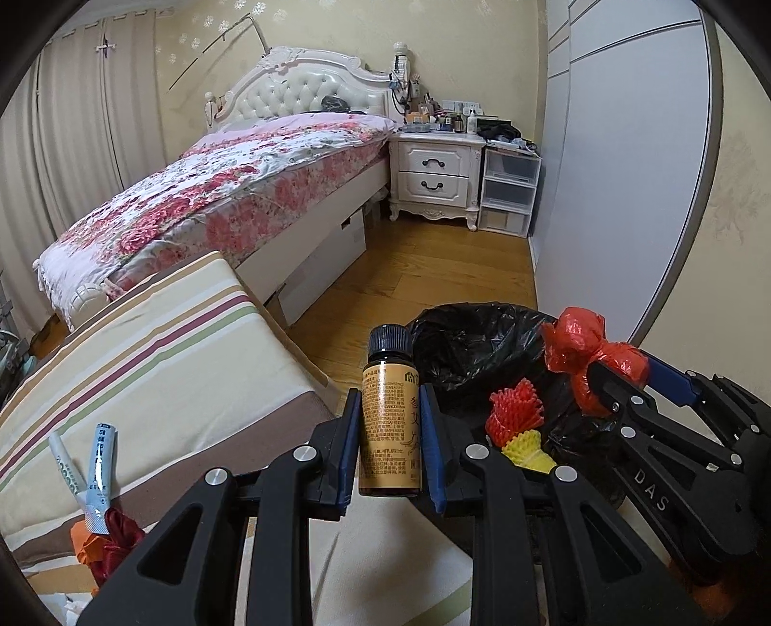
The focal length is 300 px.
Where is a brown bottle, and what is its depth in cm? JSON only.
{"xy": [390, 413], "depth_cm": 10.4}
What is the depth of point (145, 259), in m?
0.431
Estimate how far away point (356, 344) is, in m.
1.067
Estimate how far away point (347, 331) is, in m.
1.113
